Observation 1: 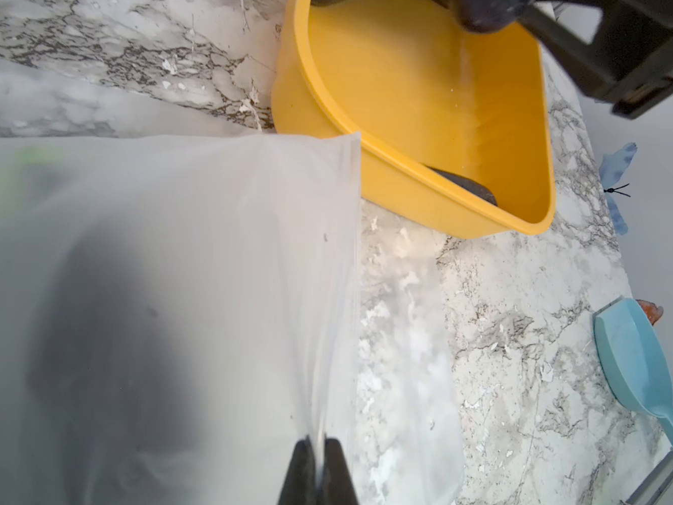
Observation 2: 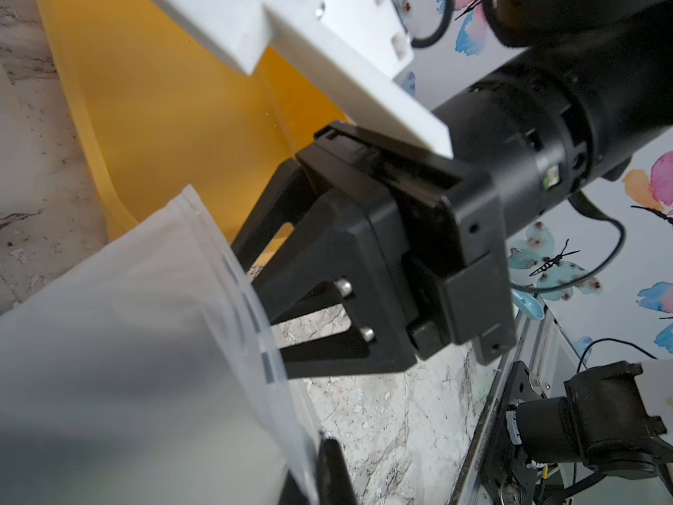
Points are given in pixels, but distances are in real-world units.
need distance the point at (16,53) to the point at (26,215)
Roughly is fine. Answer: That's roughly 13 centimetres.
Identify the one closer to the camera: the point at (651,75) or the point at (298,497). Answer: Going with the point at (298,497).
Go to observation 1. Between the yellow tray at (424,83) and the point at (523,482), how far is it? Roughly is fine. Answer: Roughly 36 centimetres in a straight line.
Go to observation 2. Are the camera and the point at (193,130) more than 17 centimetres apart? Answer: Yep.
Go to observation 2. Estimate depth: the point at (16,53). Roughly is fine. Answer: Maybe 24 centimetres.
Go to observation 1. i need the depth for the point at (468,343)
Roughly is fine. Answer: 31 centimetres, roughly.
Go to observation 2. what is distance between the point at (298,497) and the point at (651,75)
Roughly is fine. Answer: Looks like 14 centimetres.
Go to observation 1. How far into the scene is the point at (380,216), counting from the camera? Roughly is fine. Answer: Depth: 28 centimetres.
